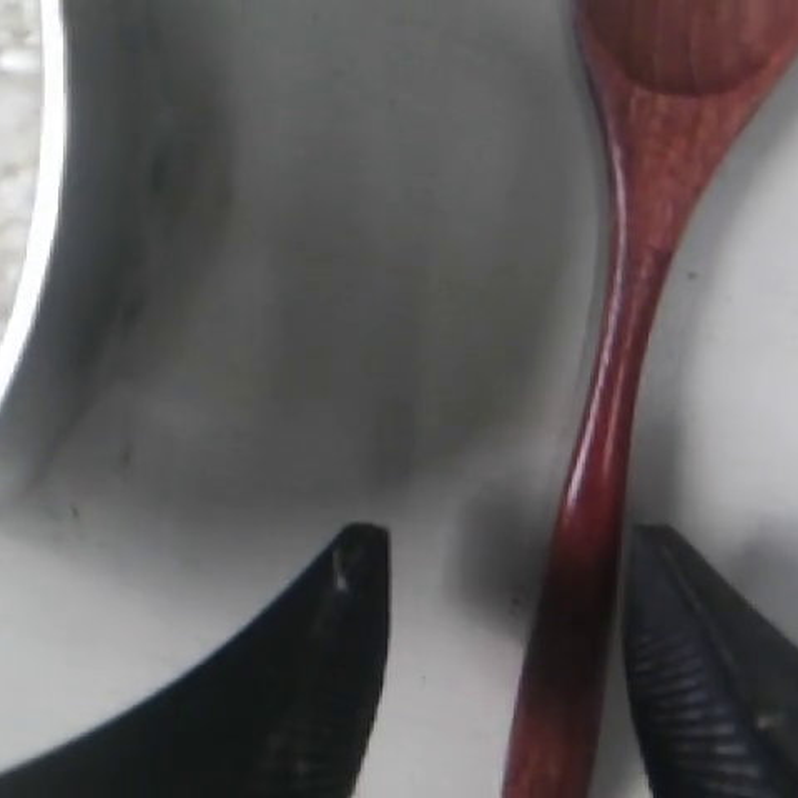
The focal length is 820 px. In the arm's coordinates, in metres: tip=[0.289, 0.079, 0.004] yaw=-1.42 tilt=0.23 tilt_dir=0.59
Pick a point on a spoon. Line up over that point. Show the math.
Spoon: pixel (682, 70)
Going straight down, the gripper lands at: (523, 531)
Offset right in the image ≈ 0.022 m
Offset up in the image ≈ 0.074 m
Image right, in the arm's axes = (cos(yaw), sin(yaw)) = (cos(-1.42), sin(-1.42)) = (0.150, -0.989)
Image up, in the arm's axes = (-sin(yaw), cos(yaw)) = (0.989, 0.150)
Move = offset right * image right + offset up * image up = 0.022 * (0.150, -0.989) + 0.074 * (0.989, 0.150) = (0.076, -0.011) m
New position = tip + move = (0.289, 0.079) + (0.076, -0.011) = (0.365, 0.068) m
Length of the move = sqrt(0.076^2 + (-0.011)^2) = 0.077 m
Already lined up (within 0.02 m)? 0.077 >= 0.02, so no
